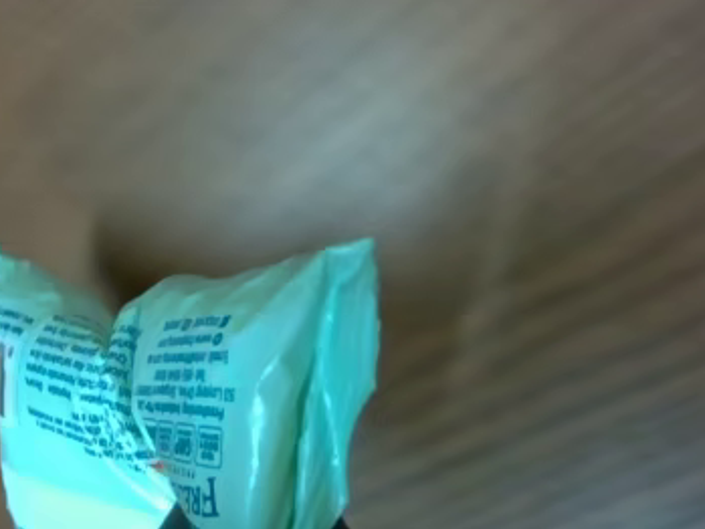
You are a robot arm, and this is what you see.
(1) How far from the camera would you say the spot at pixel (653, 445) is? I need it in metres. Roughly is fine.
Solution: Estimated at 0.17m.
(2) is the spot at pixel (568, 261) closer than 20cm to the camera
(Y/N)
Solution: Y
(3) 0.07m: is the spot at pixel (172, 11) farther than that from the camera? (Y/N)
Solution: Y
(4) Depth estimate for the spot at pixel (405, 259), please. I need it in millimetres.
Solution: The spot at pixel (405, 259) sits about 177mm away.
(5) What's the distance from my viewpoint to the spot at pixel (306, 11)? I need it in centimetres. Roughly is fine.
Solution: 17cm from the camera.
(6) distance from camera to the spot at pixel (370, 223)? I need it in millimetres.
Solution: Its depth is about 177mm.
